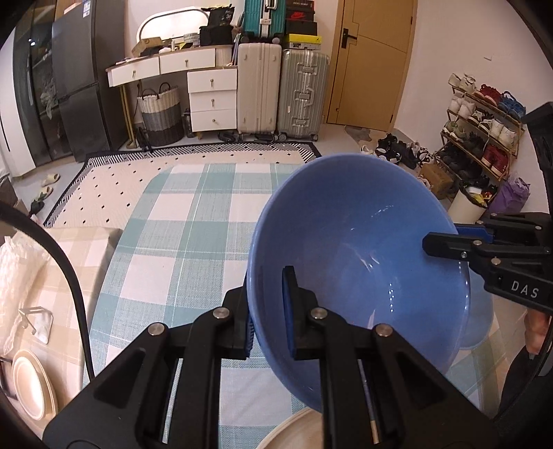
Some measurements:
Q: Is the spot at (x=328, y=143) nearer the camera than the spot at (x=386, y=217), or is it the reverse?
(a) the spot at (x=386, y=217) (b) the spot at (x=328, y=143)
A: (a)
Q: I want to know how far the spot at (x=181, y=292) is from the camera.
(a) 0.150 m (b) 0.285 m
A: (b)
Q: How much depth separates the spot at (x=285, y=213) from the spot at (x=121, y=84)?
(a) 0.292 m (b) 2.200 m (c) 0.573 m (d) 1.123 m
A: (d)
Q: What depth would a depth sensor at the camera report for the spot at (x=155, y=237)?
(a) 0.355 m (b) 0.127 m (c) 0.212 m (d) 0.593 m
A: (a)
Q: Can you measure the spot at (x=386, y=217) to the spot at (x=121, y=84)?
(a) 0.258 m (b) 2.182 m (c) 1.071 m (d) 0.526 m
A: (b)
